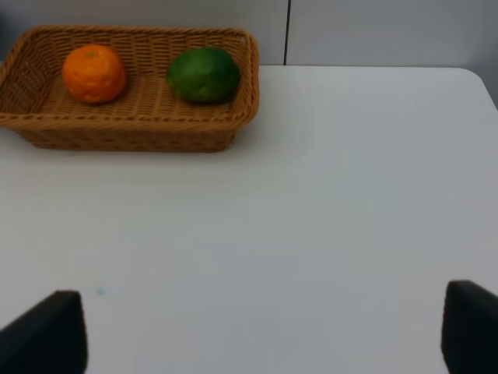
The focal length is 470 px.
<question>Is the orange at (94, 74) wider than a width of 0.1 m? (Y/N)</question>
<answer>N</answer>
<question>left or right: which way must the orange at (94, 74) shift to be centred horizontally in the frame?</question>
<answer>right</answer>
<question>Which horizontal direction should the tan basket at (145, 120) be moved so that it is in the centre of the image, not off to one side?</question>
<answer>right</answer>
